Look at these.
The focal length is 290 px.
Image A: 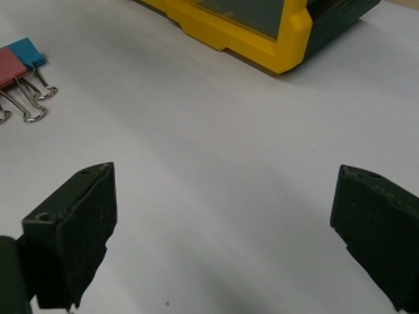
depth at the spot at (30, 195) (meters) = 0.18
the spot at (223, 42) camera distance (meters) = 0.26
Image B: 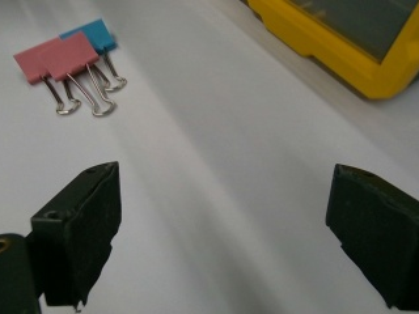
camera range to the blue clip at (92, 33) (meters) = 0.25
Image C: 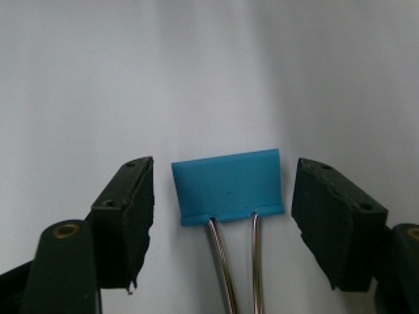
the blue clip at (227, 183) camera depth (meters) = 0.12
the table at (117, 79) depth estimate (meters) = 0.14
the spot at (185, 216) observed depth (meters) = 0.12
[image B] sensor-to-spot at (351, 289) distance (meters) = 0.15
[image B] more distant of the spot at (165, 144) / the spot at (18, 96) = spot at (18, 96)
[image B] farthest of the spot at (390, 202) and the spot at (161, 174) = spot at (161, 174)
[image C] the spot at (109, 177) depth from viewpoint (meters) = 0.13
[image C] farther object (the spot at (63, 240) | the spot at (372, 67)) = spot at (372, 67)
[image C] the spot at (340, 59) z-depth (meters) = 0.14
